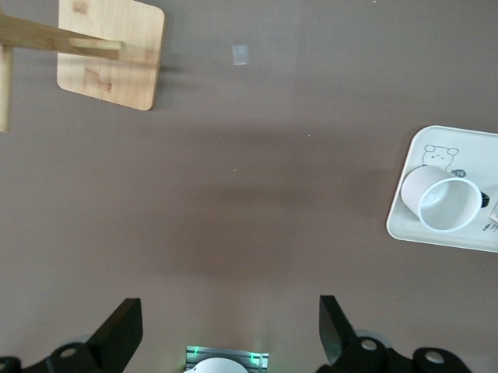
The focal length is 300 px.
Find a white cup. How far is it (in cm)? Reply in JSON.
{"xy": [445, 201], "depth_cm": 54.6}
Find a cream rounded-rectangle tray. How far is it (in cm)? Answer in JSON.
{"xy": [465, 153], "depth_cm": 52.2}
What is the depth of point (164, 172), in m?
0.56
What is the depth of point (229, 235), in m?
0.60
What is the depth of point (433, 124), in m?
0.51
